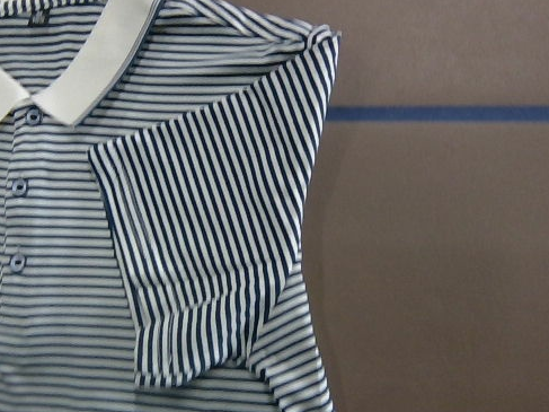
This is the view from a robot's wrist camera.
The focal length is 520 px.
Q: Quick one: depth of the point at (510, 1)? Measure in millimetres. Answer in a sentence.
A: The distance between the lens and the point at (510, 1) is 334mm.
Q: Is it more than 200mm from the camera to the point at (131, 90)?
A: Yes.
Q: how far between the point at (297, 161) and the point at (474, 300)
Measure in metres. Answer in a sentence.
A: Taking depth into account, the point at (297, 161) and the point at (474, 300) are 0.130m apart.
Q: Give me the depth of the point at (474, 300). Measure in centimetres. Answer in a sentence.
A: From where the picture was taken, the point at (474, 300) is about 30.3cm away.
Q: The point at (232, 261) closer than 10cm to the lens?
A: No.
